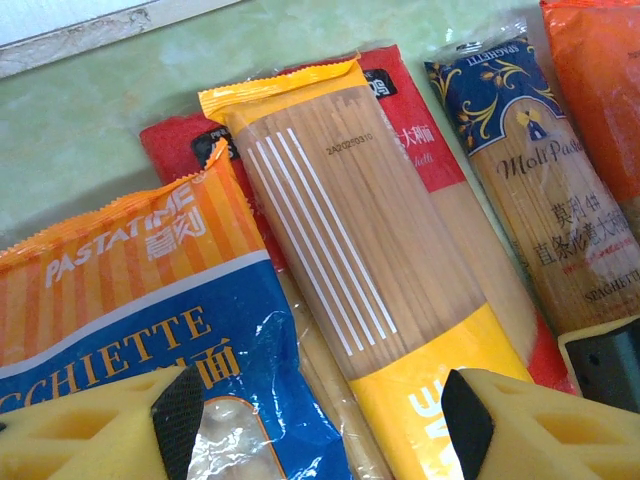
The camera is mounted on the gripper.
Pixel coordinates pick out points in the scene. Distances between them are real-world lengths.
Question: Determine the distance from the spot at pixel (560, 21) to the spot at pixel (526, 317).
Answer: About 21.2 cm, straight-line.

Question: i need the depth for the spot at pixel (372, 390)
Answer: Depth: 17.1 cm.

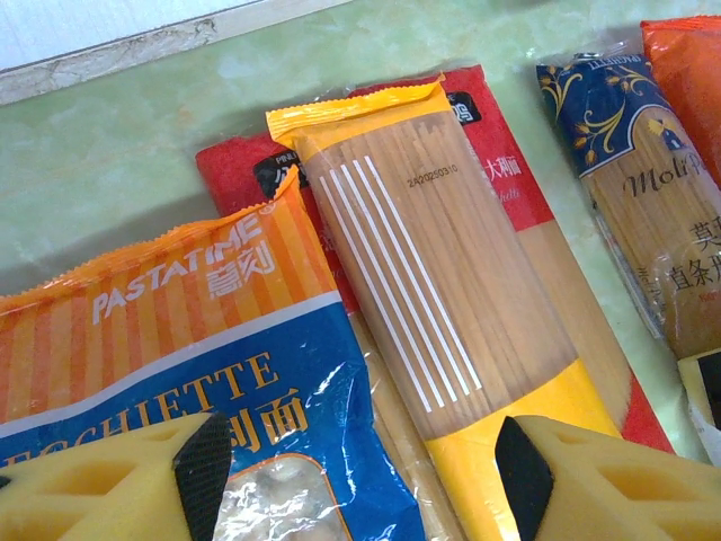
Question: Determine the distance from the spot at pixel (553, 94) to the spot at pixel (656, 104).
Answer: About 5.6 cm, straight-line.

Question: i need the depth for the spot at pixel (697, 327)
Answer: Depth: 24.0 cm.

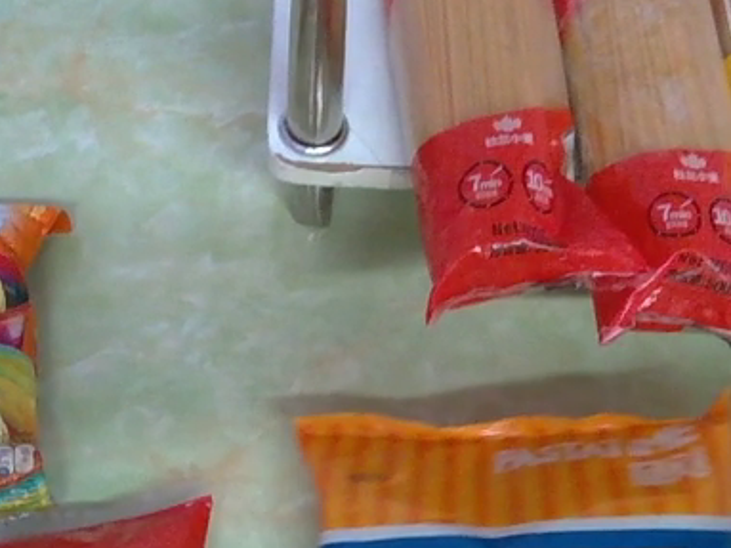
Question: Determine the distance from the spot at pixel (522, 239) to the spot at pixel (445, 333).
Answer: About 10.7 cm, straight-line.

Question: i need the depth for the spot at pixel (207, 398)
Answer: Depth: 34.3 cm.

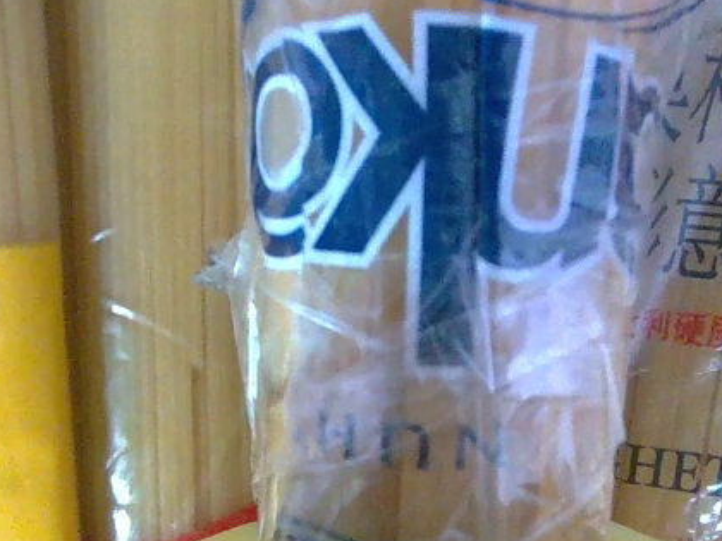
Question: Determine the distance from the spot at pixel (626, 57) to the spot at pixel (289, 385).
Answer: About 4.3 cm, straight-line.

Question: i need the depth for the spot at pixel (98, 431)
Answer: Depth: 9.7 cm.

